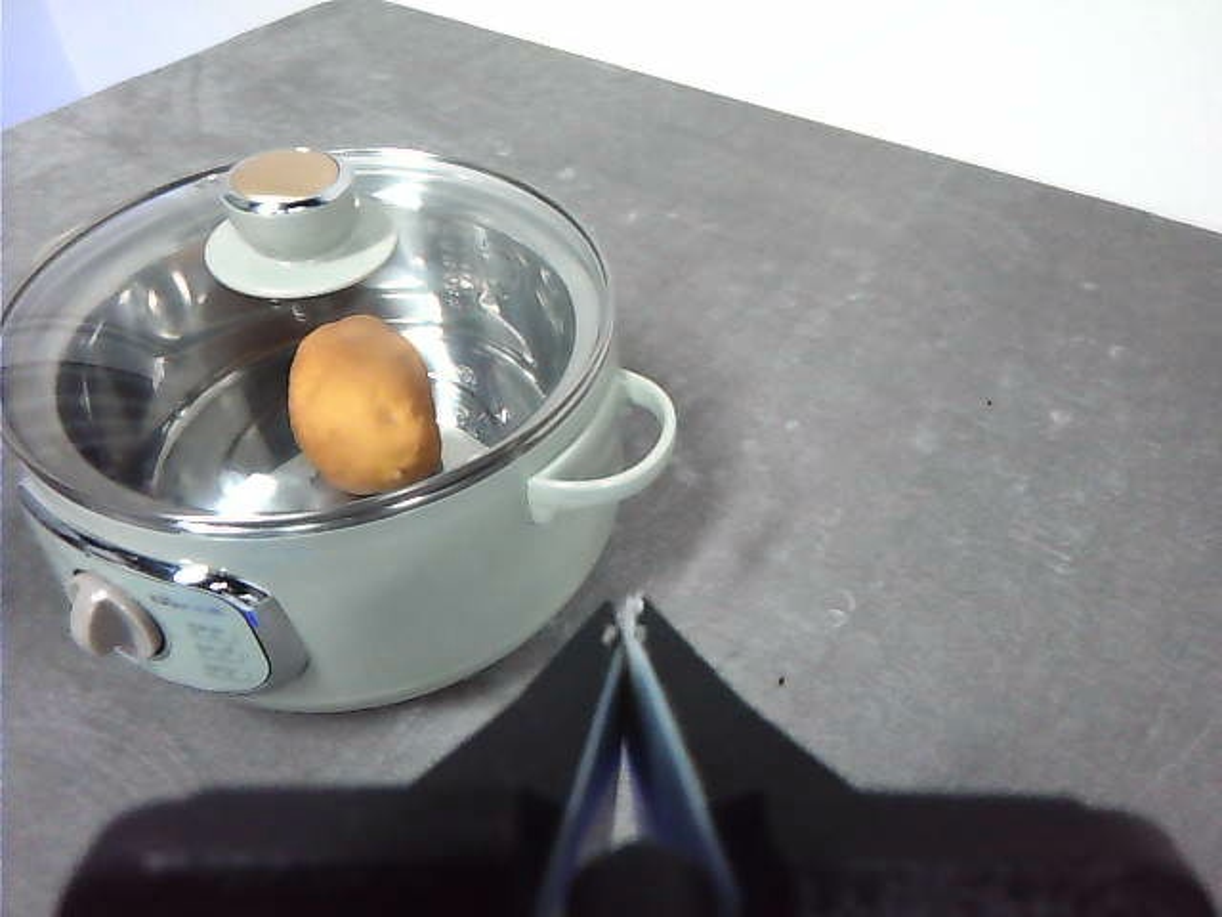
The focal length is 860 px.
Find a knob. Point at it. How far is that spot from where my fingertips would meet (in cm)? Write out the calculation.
Where the fingertips would meet: pixel (625, 622), depth ≈ 13.4 cm
Knob: pixel (107, 621), depth ≈ 29.9 cm
Forward = object depth - fingertip depth = 29.9 - 13.4 = 16.5 cm
Right of the fingertips ≈ -17.9 cm
Down from the fingertips ≈ 3.2 cm
Straight-line distance = sqrt(forward^2 + right^2 + down^2) = sqrt(16.5^2 + (-17.9)^2 + 3.2^2) = 24.6 cm
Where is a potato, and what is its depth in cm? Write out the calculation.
Location: (363, 419)
Opposite edges: (291, 419), (430, 391)
Apparent size = sqrt((430 - 291)^2 + (419 - 391)^2) = 142 px
Physical size ≈ 5.9 cm
Depth = focal length * physical size / apparent size = 860 * 5.9 / 142 = 35.7 cm
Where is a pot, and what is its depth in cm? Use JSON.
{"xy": [214, 568], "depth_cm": 28.4}
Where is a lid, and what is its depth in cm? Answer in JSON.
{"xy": [146, 371], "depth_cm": 40.0}
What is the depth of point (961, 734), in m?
0.373
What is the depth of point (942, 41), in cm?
68.5
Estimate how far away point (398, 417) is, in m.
0.367
